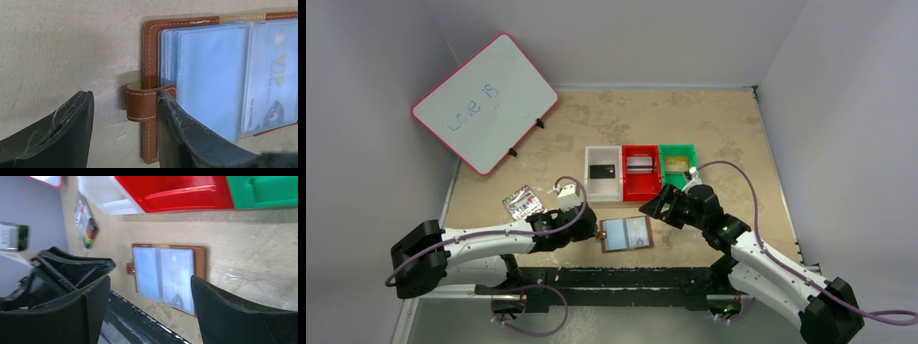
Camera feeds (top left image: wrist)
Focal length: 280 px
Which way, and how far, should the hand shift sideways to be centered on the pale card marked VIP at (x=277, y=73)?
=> 11.9 centimetres right
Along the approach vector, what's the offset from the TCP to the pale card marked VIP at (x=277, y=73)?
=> 5.7 centimetres
